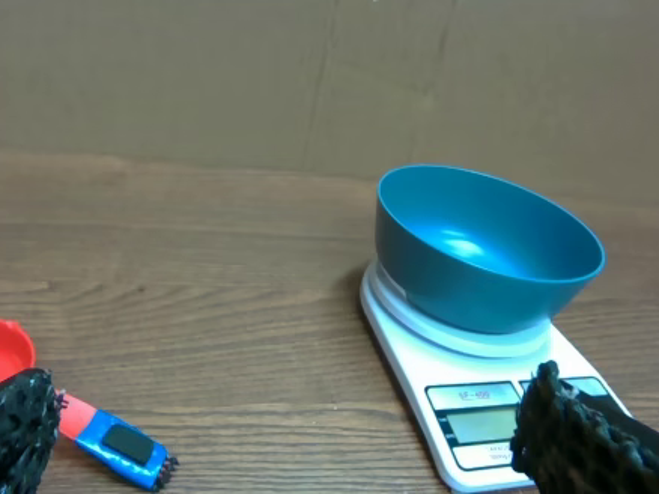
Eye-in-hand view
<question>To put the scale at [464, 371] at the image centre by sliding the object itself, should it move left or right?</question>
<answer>Left.</answer>
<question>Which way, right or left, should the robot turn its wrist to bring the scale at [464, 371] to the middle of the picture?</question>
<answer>Right.</answer>
